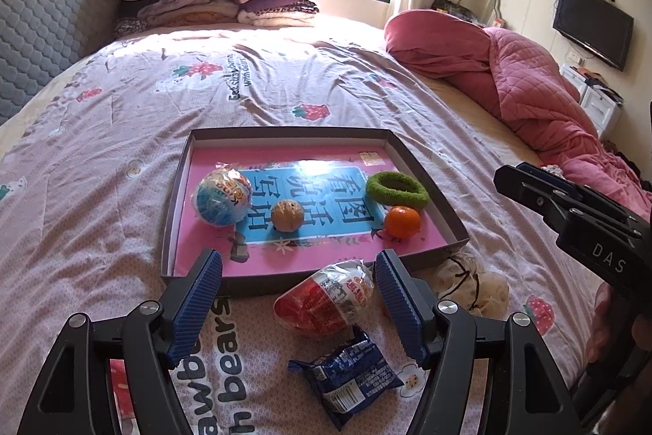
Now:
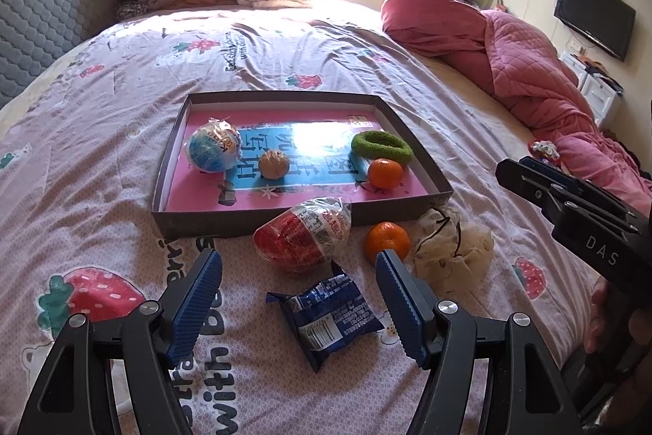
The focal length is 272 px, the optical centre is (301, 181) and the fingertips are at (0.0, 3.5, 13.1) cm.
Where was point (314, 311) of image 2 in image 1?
[338, 378]
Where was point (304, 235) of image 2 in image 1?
[328, 306]
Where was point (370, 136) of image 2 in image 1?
[385, 178]
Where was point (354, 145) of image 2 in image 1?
[370, 189]
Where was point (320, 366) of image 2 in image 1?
[343, 424]
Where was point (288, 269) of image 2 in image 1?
[310, 336]
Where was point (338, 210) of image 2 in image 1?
[362, 277]
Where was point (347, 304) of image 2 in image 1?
[370, 368]
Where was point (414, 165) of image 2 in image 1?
[430, 209]
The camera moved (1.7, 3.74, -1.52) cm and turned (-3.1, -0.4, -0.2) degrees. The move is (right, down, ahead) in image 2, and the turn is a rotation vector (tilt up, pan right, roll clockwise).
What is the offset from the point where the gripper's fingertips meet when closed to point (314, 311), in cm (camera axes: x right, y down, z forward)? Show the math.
Match in image 1: (338, 378)
Lens distortion: too large to triangulate
Depth by eye ~ 17.1 cm
Right of the camera ~ 0.9 cm
Down from the camera ~ 8.9 cm
Offset = (right, down, depth) - fingertips = (0.9, 8.9, 17.1) - (0.0, 3.5, 13.1) = (0.9, 5.4, 4.0) cm
Between the fingers? no
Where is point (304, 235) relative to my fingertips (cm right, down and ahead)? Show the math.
Match in image 1: (328, 306)
Lens distortion: too large to triangulate
Depth by eye ~ 18.9 cm
Right of the camera = (x - centre x) * depth / focal length = (304 - 301) * 18.9 / 272 = 0.2 cm
Down from the camera = (y - centre y) * depth / focal length = (235 - 181) * 18.9 / 272 = 3.8 cm
Offset = (right, down, depth) - fingertips = (0.2, 3.8, 18.9) - (0.0, 3.5, 13.1) = (0.2, 0.3, 5.8) cm
Between the fingers? no
